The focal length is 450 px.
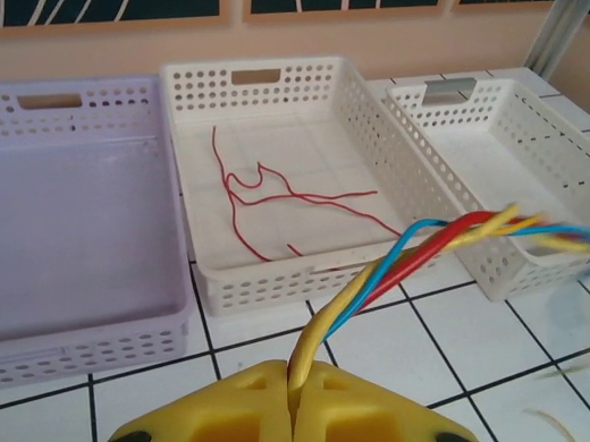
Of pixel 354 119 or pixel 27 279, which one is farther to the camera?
pixel 354 119

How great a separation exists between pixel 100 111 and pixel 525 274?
1.622ft

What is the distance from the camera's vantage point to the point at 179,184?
0.41 meters

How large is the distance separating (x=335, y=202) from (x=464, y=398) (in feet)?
0.81

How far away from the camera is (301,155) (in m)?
0.58

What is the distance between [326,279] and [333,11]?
43.0 centimetres

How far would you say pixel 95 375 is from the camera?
358 mm

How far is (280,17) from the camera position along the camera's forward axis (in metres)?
0.62

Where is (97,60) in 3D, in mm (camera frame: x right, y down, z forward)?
(-257, -208, 571)

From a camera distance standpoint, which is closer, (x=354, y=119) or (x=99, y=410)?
(x=99, y=410)

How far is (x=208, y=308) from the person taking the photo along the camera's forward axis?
16.30 inches

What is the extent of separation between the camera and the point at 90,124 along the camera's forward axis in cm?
53.3

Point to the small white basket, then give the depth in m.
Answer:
(431, 156), 0.497 m

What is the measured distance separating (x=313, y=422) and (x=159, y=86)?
0.52m

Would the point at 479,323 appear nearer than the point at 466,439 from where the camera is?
No

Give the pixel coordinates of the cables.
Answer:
[420,260]

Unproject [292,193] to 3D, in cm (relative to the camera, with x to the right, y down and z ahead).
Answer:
(-0.4, -3.3, 52.9)

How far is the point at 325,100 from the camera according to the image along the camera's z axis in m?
0.65

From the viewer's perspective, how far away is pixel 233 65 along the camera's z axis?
22.63 inches
